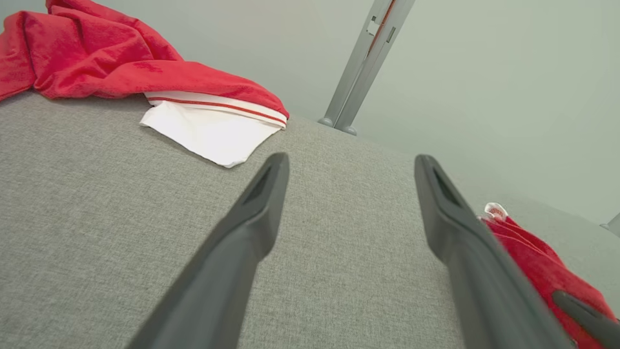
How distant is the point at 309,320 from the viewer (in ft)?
0.726

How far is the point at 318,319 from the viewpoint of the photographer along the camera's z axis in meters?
0.224

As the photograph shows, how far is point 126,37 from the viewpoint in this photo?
0.356 metres

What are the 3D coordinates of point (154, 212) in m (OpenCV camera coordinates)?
(-0.112, 0.027, 0.244)

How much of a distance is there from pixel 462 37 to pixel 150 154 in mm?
660

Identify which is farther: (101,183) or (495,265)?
(101,183)

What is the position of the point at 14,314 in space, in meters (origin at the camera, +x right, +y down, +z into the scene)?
(-0.152, 0.072, 0.174)

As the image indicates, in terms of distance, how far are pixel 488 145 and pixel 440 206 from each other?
0.848 metres

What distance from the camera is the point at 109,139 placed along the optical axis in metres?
0.286

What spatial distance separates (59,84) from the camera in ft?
0.979

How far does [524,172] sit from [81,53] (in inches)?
39.27

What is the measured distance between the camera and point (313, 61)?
2.305 feet

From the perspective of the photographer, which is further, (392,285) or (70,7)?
(70,7)

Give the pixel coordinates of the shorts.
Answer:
(528, 254)

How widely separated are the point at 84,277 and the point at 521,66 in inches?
33.27

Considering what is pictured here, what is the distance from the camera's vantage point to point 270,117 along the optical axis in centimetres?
39.0

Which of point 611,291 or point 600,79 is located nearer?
point 611,291

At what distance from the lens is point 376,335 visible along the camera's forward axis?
229mm
